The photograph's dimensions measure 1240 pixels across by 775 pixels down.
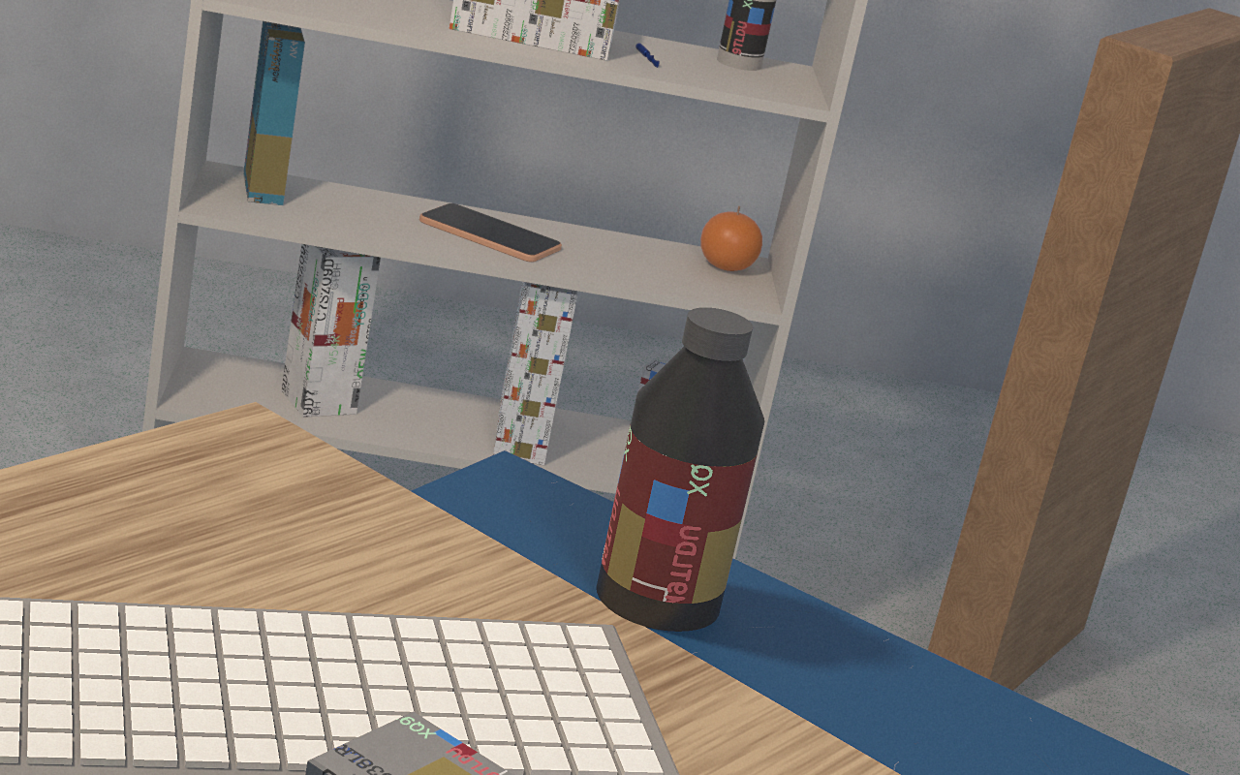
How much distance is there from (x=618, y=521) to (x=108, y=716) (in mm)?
268

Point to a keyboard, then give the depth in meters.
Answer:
(307, 690), 0.860 meters

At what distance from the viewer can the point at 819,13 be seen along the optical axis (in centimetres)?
336.5

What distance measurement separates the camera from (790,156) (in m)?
3.457

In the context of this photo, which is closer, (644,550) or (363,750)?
(363,750)

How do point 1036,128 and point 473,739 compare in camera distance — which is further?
point 1036,128

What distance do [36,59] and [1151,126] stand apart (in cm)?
184.3

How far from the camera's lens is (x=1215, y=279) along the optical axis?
355.5 cm

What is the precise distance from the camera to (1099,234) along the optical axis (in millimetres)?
2365

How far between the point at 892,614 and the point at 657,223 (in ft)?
3.057

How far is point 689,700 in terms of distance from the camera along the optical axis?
94.1cm

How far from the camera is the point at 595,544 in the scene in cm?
106.0

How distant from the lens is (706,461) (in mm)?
960

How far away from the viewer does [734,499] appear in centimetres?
97.7

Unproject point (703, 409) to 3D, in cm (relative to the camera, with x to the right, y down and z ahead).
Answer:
(3.7, 1.0, 95.6)

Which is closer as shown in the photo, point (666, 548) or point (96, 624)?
point (96, 624)

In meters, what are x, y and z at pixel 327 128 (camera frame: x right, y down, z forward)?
(-0.465, -0.412, 3.425)

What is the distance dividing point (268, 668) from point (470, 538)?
18.6 centimetres
